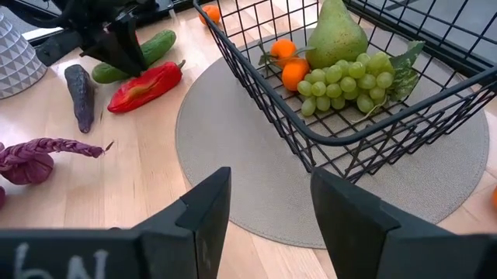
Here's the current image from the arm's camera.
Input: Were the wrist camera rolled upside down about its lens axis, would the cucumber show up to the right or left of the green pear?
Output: right
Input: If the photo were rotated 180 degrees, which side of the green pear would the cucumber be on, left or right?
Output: right
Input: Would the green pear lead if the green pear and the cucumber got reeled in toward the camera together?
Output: yes
